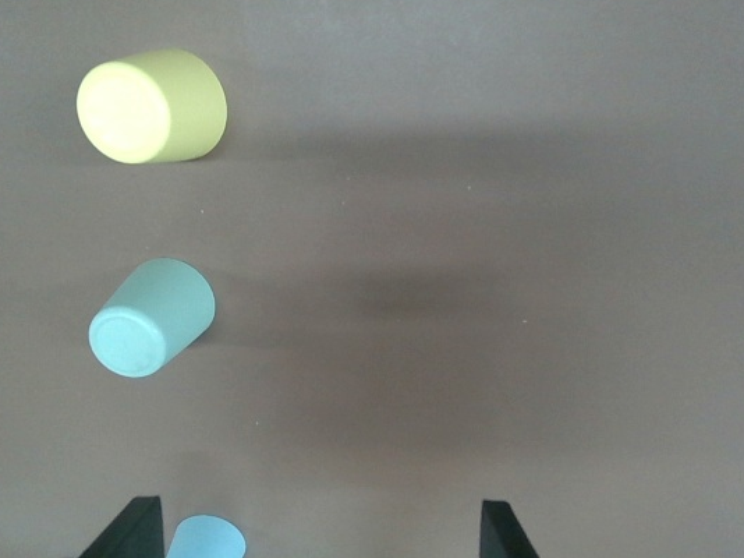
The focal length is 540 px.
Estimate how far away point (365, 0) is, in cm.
35.2
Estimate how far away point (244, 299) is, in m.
0.45
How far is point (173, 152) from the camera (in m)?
0.34
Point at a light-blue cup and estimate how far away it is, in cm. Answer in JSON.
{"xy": [162, 306], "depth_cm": 39.0}
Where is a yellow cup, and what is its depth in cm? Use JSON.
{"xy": [153, 105], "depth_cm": 31.1}
